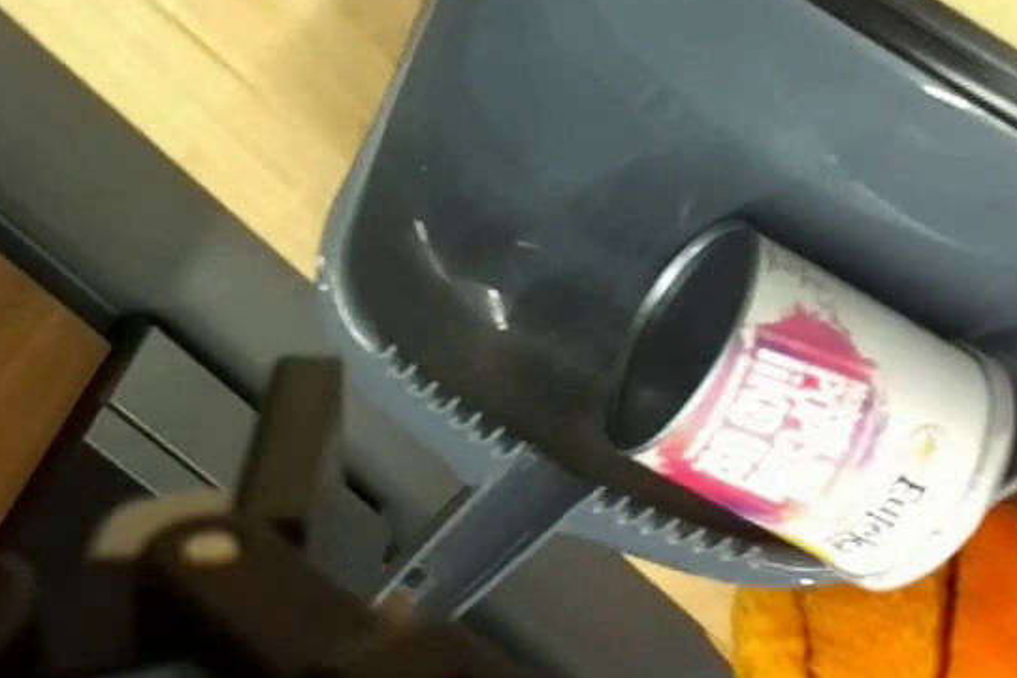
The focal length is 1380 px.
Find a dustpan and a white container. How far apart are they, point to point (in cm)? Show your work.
Dustpan: pixel (678, 42), depth: about 37.2 cm
White container: pixel (861, 432), depth: about 37.7 cm
Offset in the image plane: about 11.7 cm
Depth offset = 37.7 - 37.2 = 0.5 cm
Distance = sqrt(offset in the image plane^2 + depth offset^2) = sqrt(11.7^2 + 0.5^2) = 11.7 cm
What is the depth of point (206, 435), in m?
2.665
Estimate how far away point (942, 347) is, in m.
0.398
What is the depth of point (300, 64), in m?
0.447
